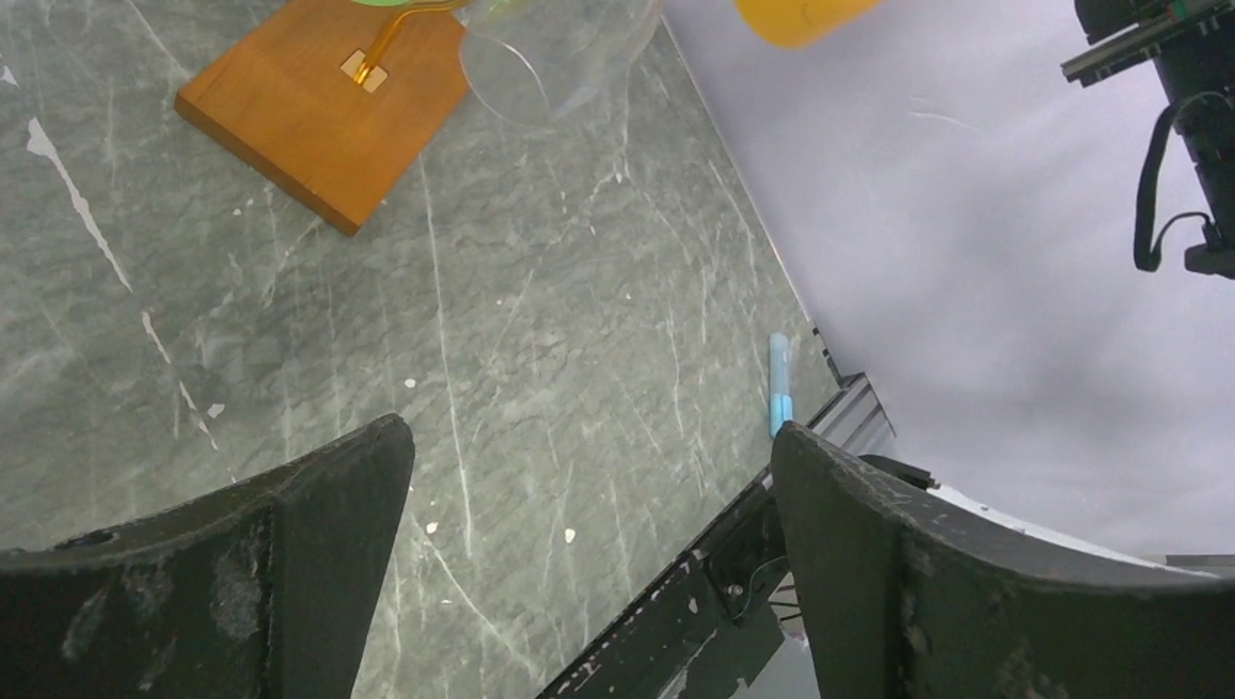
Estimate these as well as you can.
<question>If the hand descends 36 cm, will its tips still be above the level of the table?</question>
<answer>No.</answer>
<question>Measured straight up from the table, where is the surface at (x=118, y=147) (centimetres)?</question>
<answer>Its height is 0 cm.</answer>
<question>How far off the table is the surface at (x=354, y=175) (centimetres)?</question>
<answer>Its height is 2 cm.</answer>
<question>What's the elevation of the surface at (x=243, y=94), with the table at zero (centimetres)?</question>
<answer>Its height is 2 cm.</answer>
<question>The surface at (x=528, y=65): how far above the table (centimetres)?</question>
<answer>It's 20 cm up.</answer>
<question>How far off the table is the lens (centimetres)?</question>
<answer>It's 39 cm up.</answer>
